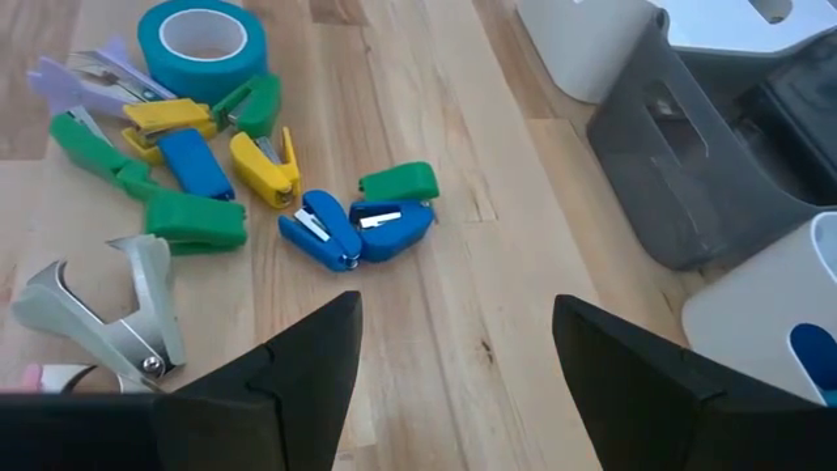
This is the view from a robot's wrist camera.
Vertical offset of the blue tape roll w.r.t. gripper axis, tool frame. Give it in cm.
7.9 cm up relative to the gripper axis.
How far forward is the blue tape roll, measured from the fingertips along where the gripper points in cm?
Close to 16.9 cm.
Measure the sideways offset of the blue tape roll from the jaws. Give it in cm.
Maybe 13.5 cm to the left.
